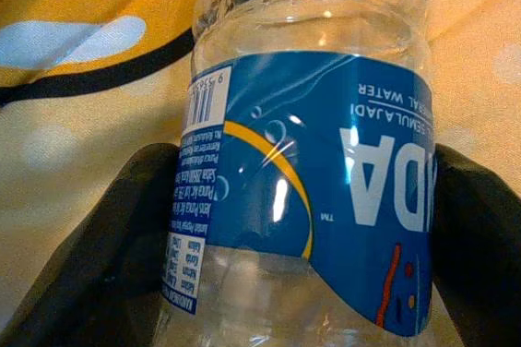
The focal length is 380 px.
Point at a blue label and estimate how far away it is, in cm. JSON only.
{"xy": [325, 167], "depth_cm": 6.5}
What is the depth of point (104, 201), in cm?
6.8
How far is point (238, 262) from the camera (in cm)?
6.4
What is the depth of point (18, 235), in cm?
9.1
